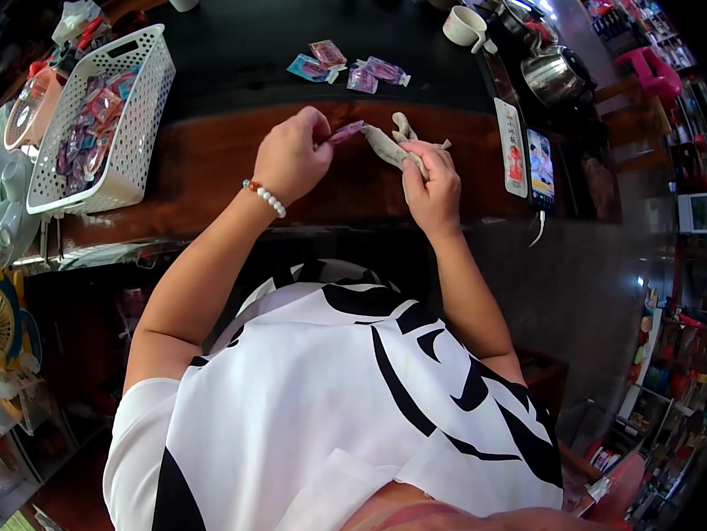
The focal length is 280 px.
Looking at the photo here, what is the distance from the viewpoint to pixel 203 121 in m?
0.362

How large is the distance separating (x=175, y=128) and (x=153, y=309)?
1.058 ft

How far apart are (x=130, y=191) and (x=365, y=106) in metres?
0.355

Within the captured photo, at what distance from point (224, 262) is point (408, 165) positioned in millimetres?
250

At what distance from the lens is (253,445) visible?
0.478ft

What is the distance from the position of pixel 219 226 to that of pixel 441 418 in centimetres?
27.3

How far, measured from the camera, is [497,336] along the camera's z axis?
0.336 meters

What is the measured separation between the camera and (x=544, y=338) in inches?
51.27

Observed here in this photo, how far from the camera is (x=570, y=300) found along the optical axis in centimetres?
125.9

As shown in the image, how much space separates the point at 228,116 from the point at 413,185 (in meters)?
0.304

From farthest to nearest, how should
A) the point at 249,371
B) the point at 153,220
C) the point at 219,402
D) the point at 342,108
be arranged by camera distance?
the point at 342,108
the point at 153,220
the point at 249,371
the point at 219,402

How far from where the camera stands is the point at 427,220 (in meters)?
0.339

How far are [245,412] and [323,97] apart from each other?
0.421 meters

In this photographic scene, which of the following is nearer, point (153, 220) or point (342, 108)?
point (153, 220)

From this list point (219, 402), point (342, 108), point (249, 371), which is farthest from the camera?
point (342, 108)

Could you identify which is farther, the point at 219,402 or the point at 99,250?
the point at 99,250

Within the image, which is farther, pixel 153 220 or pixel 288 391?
pixel 153 220

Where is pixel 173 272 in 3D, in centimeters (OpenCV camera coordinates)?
(-18.2, 0.6, 24.1)

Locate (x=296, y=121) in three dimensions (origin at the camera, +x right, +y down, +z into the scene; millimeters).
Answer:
(-58, -157, 270)

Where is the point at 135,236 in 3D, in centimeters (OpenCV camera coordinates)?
(-32.2, -4.7, 32.2)

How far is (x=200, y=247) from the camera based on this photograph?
9.90 inches

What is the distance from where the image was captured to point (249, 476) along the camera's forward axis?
0.415 ft

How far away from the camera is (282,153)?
0.875 ft
